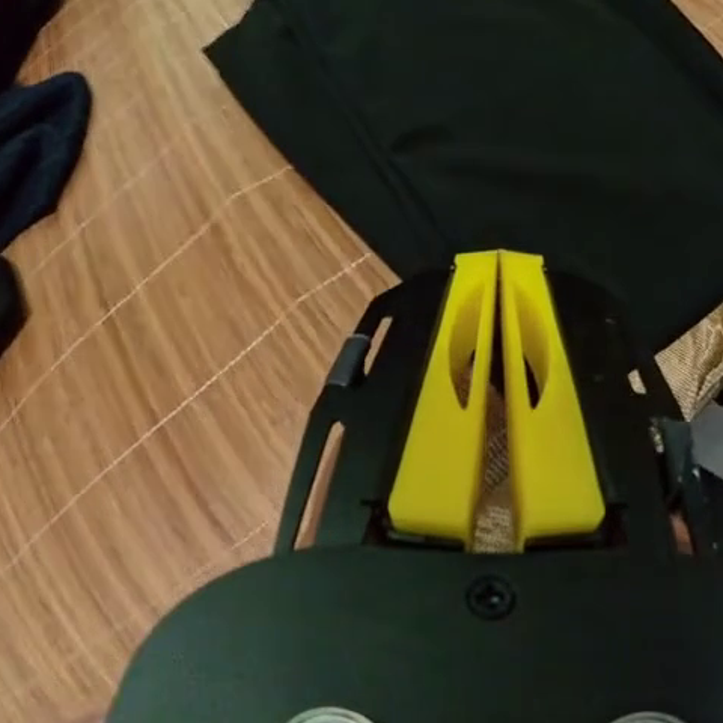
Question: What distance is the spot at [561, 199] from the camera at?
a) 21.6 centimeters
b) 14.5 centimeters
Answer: a)

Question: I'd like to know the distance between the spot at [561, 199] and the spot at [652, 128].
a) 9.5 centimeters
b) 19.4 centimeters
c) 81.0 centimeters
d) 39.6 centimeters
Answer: a)

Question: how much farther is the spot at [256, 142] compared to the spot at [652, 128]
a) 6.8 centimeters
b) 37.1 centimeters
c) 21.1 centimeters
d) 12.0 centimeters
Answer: a)

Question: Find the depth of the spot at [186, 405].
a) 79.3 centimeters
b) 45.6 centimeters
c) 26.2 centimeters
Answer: c)

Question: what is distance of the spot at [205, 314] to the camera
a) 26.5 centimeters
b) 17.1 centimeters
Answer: a)

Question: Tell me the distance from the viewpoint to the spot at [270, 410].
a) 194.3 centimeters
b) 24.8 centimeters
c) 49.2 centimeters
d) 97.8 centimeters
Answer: b)

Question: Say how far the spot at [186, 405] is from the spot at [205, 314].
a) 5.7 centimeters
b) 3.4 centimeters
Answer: a)

